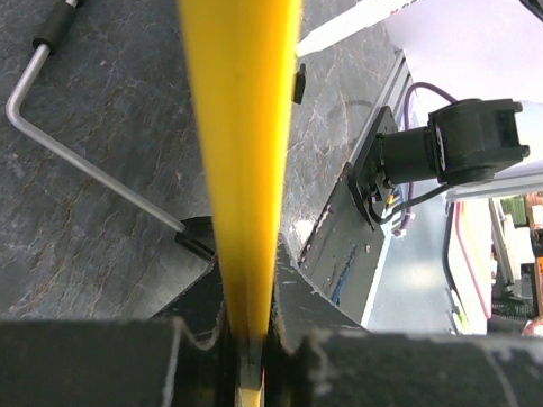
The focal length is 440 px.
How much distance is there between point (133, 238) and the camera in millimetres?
222

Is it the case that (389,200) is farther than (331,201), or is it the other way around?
(389,200)

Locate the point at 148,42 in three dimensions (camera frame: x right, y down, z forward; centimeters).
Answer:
(-7.1, -9.3, 24.9)

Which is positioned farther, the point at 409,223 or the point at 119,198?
the point at 409,223

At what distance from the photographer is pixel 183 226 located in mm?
253

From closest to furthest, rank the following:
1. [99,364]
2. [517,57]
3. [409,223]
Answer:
1. [99,364]
2. [409,223]
3. [517,57]

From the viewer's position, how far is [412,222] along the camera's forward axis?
2.132 feet

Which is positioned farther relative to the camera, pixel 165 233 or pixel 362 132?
pixel 362 132

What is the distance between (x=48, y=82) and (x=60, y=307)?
0.100m

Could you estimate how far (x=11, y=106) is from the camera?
17.6cm

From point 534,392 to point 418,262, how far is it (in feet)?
2.148

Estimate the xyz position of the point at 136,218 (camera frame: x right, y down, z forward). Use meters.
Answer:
(-0.070, 0.008, 0.226)

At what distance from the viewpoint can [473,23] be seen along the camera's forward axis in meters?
0.697

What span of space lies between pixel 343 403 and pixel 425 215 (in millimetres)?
737

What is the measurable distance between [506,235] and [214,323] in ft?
5.112

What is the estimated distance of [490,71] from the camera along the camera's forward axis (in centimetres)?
75.5

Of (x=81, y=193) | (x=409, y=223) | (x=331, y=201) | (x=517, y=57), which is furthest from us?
(x=517, y=57)

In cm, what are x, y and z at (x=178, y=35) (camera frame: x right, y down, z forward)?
(-5.9, -10.6, 27.2)

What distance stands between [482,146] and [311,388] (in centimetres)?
46.7

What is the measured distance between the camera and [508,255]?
142.3 centimetres

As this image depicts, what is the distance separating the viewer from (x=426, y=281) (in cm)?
67.2

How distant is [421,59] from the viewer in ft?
2.529

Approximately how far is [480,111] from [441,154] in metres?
0.058
